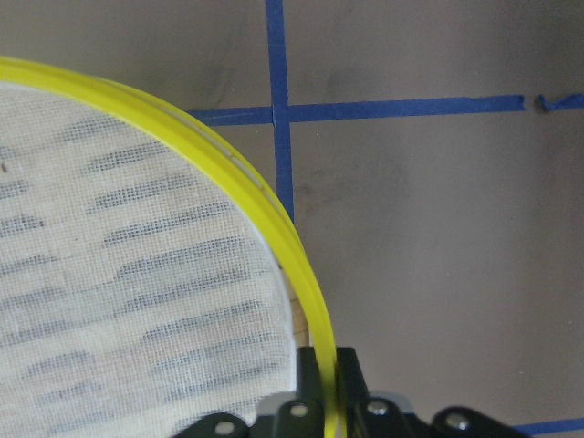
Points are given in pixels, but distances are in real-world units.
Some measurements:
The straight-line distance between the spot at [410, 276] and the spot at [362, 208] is 5.8 centimetres.
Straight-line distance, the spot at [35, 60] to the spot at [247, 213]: 19.6 centimetres.
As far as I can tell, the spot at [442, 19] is 25.3 centimetres from the camera.
